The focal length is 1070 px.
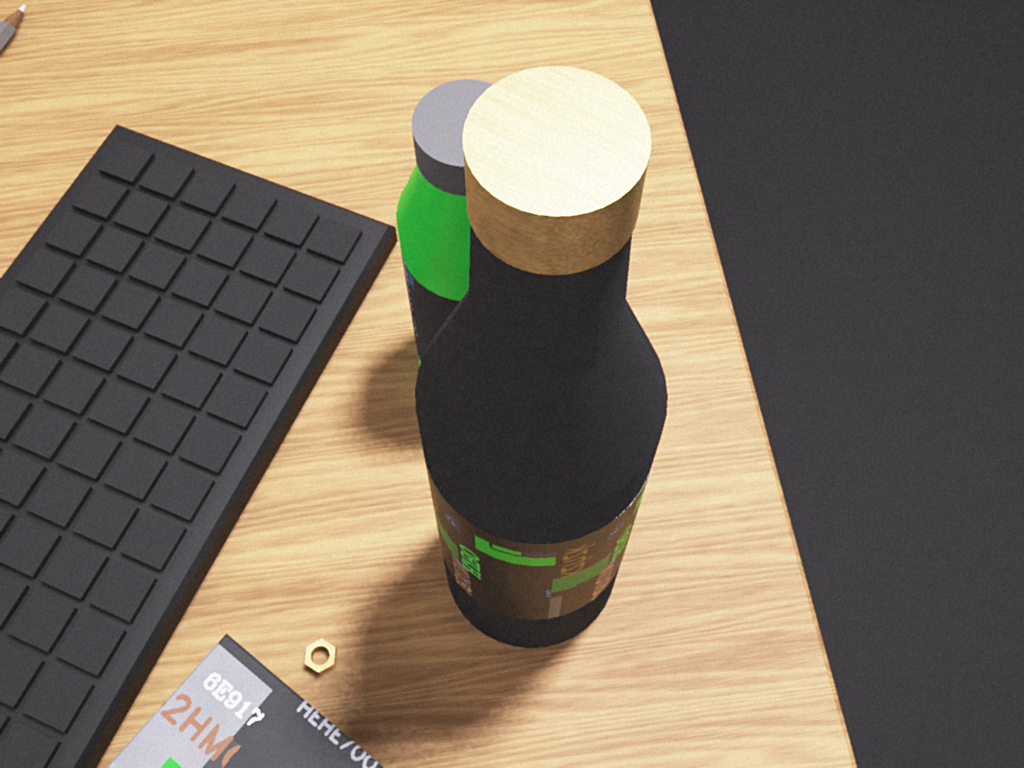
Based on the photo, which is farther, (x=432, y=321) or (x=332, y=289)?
(x=332, y=289)

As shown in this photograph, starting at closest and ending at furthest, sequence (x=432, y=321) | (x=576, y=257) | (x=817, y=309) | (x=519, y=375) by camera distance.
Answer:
1. (x=576, y=257)
2. (x=519, y=375)
3. (x=432, y=321)
4. (x=817, y=309)

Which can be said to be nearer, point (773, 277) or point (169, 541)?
point (169, 541)

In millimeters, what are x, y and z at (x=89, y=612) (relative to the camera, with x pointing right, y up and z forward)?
(-140, -76, 356)

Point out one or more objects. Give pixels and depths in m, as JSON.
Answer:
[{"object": "bottle", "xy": [543, 361], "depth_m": 0.206}]

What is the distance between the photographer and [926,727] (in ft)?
3.580

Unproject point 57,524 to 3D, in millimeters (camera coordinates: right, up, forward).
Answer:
(-156, -48, 368)

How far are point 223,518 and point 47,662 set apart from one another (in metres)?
0.071

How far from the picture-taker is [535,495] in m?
0.237

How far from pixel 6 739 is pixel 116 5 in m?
0.328

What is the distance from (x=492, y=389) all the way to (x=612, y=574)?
0.127 m

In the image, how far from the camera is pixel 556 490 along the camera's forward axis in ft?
0.775

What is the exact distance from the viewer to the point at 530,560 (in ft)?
0.900

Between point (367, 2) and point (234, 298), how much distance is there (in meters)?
0.174

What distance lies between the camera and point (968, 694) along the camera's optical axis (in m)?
1.106

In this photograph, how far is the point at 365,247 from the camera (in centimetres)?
42.0

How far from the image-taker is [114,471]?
0.375m

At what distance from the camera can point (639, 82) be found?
475 millimetres
